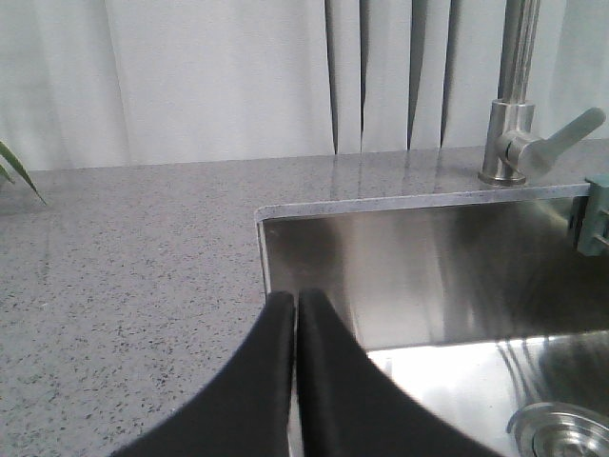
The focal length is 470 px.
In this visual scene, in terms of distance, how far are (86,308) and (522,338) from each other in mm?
513

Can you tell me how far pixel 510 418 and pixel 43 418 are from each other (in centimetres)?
44.6

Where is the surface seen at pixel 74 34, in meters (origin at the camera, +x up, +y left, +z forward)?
(0.220, 0.273, 0.579)

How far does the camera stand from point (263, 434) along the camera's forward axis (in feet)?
0.199

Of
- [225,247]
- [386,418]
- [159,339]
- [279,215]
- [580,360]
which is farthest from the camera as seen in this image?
[580,360]

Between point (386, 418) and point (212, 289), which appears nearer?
point (386, 418)

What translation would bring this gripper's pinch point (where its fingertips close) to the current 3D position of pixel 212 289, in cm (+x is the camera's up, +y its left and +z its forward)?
(-3.0, 6.2, 23.2)

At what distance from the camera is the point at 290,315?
0.103 m

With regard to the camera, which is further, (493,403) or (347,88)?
(347,88)

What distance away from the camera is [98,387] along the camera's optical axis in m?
0.260

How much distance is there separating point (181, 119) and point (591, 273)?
1.822 ft

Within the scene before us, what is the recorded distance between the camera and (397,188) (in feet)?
1.767

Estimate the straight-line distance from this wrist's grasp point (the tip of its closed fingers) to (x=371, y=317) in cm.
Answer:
46.2

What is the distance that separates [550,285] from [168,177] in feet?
1.613

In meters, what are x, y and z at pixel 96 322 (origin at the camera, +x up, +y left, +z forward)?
(-0.075, 0.134, 0.317)

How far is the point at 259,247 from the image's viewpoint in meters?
0.425

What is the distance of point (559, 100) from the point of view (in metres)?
0.683

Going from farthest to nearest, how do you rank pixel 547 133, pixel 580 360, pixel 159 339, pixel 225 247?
pixel 547 133, pixel 580 360, pixel 225 247, pixel 159 339

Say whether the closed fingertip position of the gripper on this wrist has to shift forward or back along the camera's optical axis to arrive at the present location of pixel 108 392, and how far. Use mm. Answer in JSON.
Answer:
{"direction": "forward", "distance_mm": 135}

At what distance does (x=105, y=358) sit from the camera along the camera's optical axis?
0.282 meters

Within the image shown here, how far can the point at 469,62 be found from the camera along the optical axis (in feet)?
2.068

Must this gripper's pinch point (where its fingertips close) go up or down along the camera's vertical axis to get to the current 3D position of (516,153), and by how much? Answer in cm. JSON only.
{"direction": "up", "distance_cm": 9.0}

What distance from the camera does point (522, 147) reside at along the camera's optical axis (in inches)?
19.17

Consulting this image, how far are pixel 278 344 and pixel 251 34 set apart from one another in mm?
575

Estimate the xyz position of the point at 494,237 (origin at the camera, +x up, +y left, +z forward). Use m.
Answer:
(-0.030, -0.232, 0.541)

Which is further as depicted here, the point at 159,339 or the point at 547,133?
the point at 547,133

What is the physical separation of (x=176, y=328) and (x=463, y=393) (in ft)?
1.179
